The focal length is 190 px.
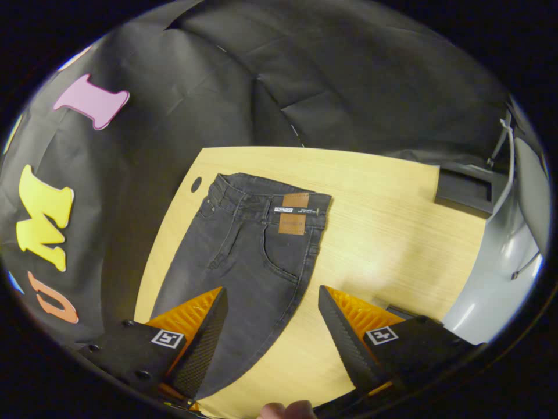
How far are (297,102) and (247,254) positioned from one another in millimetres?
732

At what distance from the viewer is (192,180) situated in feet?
1.772

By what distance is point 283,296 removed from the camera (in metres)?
0.219

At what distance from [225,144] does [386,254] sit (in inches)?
26.22

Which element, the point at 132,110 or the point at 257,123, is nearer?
the point at 132,110

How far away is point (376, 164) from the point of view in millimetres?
224

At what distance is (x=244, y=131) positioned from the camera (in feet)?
2.212

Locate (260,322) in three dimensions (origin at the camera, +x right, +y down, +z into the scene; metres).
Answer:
(-0.024, 0.180, 0.219)

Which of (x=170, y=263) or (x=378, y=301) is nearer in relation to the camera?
(x=378, y=301)

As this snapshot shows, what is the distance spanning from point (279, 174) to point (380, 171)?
0.551 feet

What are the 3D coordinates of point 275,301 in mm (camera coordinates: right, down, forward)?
(-4, 139, 221)

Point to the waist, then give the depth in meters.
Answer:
(269,201), 0.288 meters

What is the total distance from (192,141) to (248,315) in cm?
62.4

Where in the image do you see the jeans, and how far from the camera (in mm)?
(240, 262), 280 mm

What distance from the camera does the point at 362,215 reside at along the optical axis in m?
0.211

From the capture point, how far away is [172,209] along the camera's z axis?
0.548m

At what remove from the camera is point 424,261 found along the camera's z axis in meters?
0.148

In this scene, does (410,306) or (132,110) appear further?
(132,110)

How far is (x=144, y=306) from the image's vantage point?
0.467 metres
